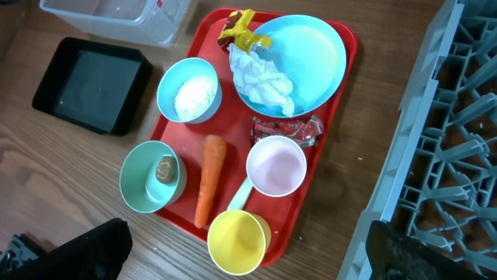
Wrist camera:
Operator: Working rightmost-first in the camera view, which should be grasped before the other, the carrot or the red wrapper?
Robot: the red wrapper
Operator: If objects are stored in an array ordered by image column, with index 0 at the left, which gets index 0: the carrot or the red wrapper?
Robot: the carrot
